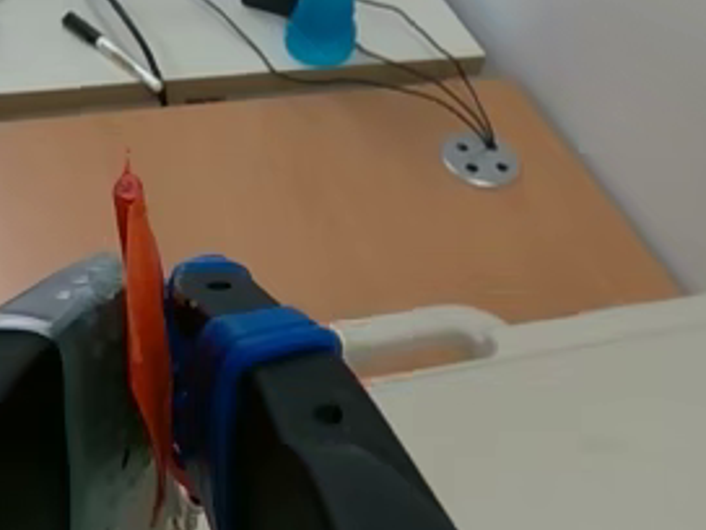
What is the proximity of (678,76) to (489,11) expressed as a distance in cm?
27.6

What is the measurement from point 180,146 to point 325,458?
80.4 cm

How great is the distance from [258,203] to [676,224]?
34.8cm

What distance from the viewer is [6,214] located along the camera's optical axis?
0.77m

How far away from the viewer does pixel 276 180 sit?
85.9 centimetres

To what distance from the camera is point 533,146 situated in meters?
0.96

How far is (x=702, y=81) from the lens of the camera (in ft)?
2.69

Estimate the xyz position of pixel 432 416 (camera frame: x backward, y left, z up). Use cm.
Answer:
(-44.8, -3.4, -6.6)

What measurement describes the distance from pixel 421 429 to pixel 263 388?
0.35 metres

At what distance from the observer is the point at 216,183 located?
2.760 feet

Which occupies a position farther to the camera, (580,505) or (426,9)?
(426,9)

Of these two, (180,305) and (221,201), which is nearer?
(180,305)

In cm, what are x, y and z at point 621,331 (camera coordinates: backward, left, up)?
(-50.7, -12.9, -3.2)

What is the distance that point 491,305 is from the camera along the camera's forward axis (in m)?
0.81

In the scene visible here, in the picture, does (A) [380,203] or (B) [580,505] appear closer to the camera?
(B) [580,505]

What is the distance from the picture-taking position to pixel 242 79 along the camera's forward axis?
3.063 feet

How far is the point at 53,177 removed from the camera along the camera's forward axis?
2.642 feet

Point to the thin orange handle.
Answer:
(131, 229)
